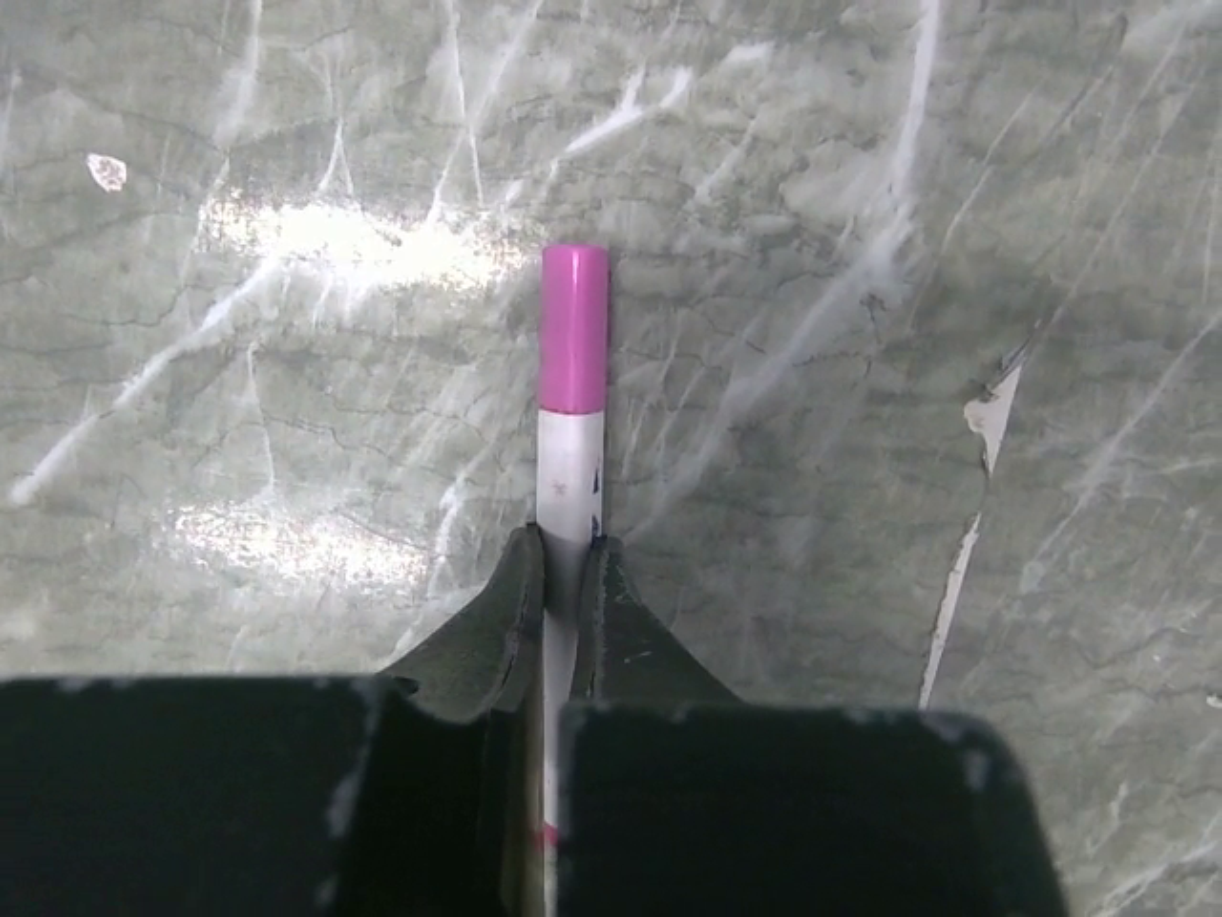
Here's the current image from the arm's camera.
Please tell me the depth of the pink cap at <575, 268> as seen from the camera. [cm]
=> 13.3 centimeters from the camera.
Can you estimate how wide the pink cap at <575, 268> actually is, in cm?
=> I'd say 1.2 centimeters.
